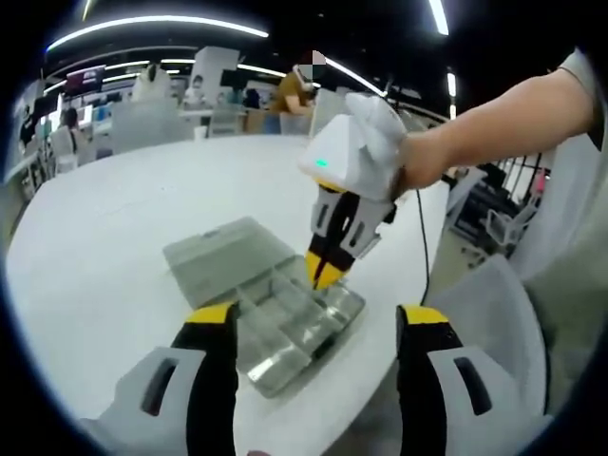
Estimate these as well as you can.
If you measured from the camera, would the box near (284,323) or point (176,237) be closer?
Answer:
box near (284,323)
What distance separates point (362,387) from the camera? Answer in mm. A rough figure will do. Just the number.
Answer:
170
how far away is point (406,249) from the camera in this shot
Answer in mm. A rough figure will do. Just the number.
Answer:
440
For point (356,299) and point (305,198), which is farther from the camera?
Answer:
point (305,198)
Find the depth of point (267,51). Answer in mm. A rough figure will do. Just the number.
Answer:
3217
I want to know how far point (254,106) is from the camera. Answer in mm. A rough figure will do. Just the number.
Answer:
3413
